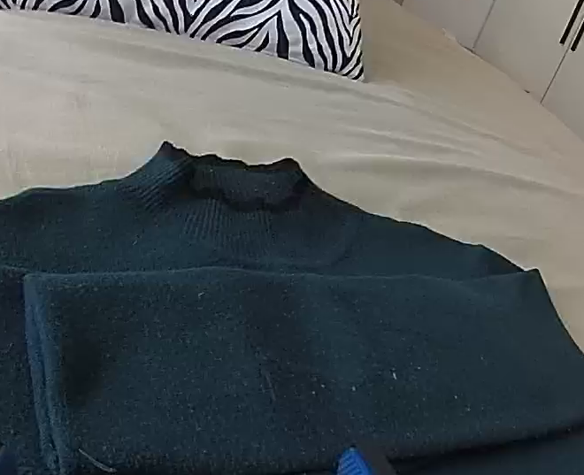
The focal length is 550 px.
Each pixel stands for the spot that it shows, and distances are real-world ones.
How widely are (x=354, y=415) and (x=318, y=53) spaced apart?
1.981 feet

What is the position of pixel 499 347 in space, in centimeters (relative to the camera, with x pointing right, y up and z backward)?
(13.9, -6.7, -33.5)

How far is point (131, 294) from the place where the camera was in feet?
0.795

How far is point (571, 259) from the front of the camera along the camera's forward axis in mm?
539

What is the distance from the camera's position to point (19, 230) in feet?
0.822

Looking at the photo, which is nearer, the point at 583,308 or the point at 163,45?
the point at 583,308

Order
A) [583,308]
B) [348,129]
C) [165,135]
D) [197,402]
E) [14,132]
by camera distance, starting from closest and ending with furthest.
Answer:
1. [197,402]
2. [14,132]
3. [165,135]
4. [583,308]
5. [348,129]

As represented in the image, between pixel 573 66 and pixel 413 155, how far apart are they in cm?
178.5

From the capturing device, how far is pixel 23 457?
164 mm

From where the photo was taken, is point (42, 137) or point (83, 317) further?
point (42, 137)

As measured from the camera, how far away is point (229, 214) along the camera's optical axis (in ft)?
1.086

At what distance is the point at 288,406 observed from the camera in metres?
0.232

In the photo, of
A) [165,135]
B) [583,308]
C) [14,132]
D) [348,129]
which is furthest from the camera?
[348,129]

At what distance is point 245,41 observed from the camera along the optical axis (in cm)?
70.8

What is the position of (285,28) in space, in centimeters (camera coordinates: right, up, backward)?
(0.1, 28.8, -71.3)

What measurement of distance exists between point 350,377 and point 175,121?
0.838ft

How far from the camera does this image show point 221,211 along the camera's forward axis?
1.077 feet

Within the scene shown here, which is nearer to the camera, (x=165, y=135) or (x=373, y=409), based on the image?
(x=373, y=409)

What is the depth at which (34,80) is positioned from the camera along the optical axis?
1.314 ft

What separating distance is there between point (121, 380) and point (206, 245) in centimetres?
11.2

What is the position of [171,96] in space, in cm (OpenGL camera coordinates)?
(-10.3, 12.6, -46.1)

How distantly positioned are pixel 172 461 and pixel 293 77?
53.6cm

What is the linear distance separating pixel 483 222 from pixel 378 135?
0.501 ft
